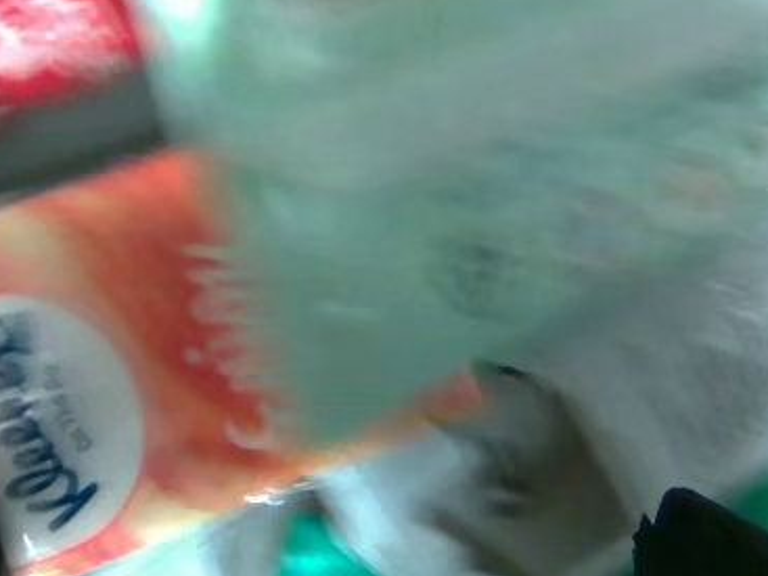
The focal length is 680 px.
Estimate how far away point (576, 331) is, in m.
0.123
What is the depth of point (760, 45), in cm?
11.6
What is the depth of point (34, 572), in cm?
9.2
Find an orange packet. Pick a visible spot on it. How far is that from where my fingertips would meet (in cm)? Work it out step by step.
Where the fingertips would meet: at (313, 524), depth ≈ 9.5 cm
Orange packet: at (65, 304), depth ≈ 8.9 cm
Forward = object depth − fingertip depth = 8.9 − 9.5 = -0.6 cm
Right of the fingertips ≈ -3.2 cm
Down from the fingertips ≈ -3.1 cm
Distance = √(forward² + right² + down²) = √((-0.6)² + (-3.2)² + (-3.1)²) = 4.5 cm
